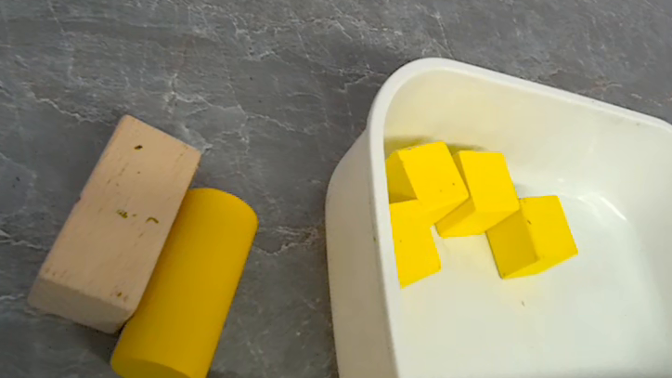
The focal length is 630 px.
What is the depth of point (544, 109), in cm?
31.5
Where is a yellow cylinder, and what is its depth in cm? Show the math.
Location: (164, 354)
Opposite edges: (151, 276), (229, 308)
Size in pixels = sqrt((229 - 151)^2 + (308 - 276)^2) = 84 px
Real size: about 2.7 cm
Distance = focal length * real size / size in pixels = 630 * 2.7 / 84 = 20.2 cm
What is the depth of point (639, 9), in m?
0.570
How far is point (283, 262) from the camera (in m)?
0.260
